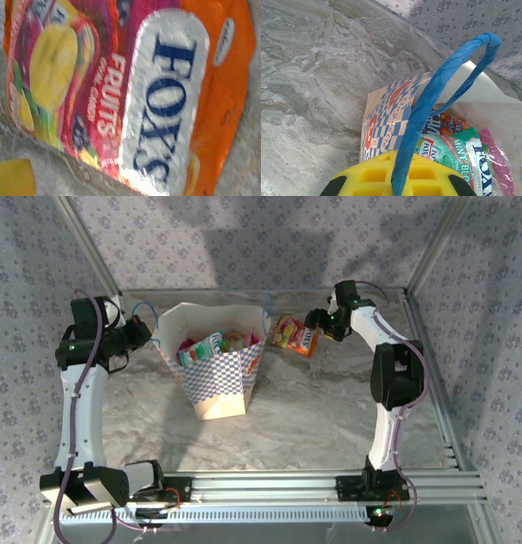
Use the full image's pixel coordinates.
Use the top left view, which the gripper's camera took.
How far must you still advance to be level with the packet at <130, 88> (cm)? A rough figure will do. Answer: 6 centimeters.
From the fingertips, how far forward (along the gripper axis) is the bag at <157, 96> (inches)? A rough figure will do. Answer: 2 inches.
